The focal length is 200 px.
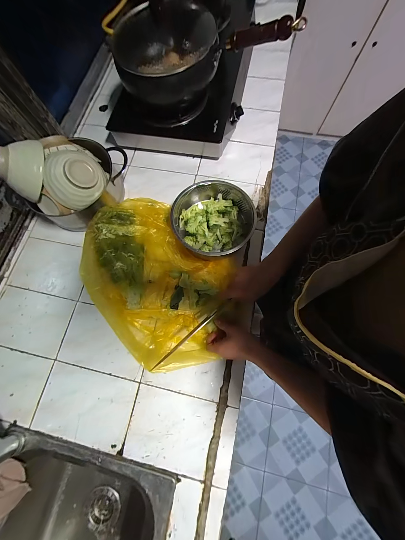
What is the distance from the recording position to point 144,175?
25.49 inches

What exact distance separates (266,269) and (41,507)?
879 millimetres

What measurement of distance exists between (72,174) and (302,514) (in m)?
1.604

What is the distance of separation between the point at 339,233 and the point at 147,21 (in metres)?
0.735

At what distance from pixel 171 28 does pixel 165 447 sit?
3.460 ft

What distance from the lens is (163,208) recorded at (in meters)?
0.559

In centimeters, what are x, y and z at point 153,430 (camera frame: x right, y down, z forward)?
(-10.9, 36.0, 45.8)

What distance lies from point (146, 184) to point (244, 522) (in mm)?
1504

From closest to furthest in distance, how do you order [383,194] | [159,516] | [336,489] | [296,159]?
[383,194]
[159,516]
[336,489]
[296,159]

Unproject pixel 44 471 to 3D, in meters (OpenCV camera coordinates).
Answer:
(-0.446, 0.566, 0.575)

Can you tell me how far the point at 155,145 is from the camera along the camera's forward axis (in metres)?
0.630

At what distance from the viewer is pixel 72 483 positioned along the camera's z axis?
612 mm

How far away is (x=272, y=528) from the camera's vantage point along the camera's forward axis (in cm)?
93.0

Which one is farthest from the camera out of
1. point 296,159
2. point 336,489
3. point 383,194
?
point 296,159

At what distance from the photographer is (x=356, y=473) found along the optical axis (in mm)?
242

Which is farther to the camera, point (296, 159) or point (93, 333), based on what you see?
point (296, 159)

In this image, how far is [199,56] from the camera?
471 millimetres

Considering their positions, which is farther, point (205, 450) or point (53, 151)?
point (53, 151)

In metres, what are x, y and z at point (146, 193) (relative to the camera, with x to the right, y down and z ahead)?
(-0.171, -0.234, 0.629)

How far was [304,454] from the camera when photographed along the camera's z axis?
99.2cm

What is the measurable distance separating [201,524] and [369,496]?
0.361 m

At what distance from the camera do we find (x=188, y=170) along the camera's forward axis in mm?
636

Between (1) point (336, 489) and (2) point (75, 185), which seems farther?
(1) point (336, 489)
